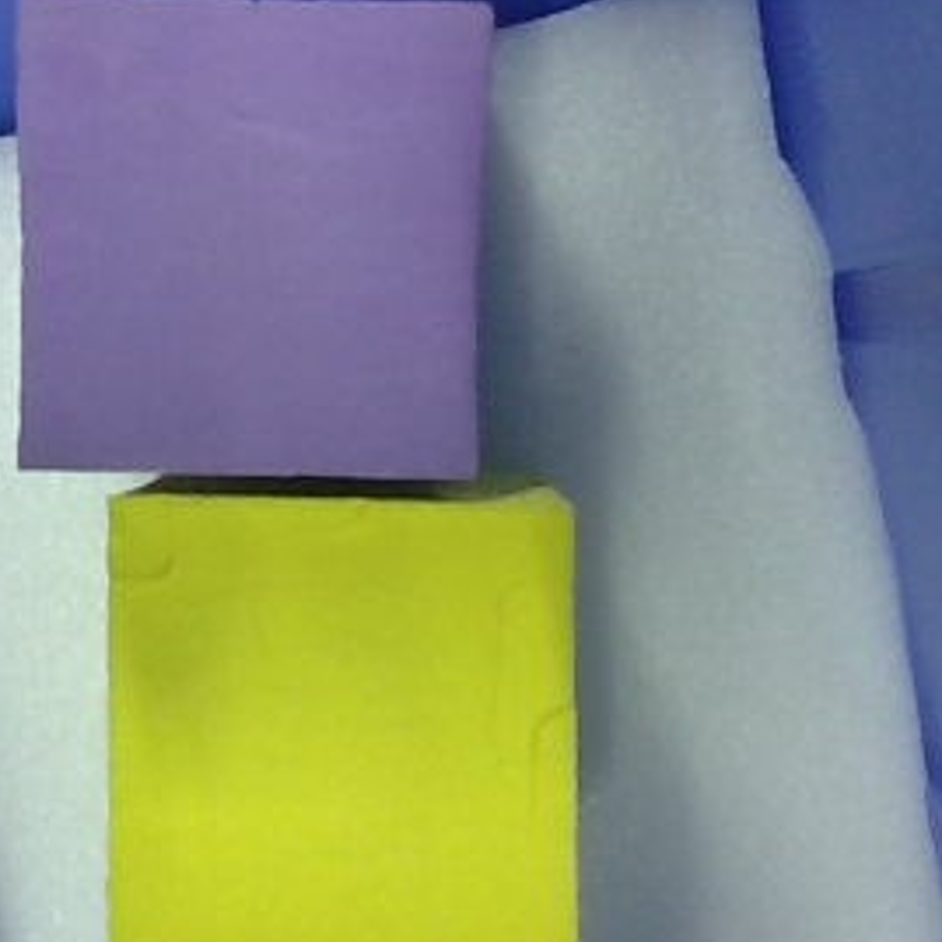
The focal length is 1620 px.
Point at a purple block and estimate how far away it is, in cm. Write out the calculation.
Position in the image: (250, 169)
Opposite edges: (242, 475), (256, 3)
Span in pixels = sqrt((256 - 242)^2 + (475 - 3)^2) = 472 px
Actual span: about 5.9 cm
Distance = focal length * actual span / span in pixels = 1620 * 5.9 / 472 = 20.2 cm
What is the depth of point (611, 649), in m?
0.256
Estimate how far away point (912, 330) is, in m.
0.220
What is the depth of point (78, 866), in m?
0.261
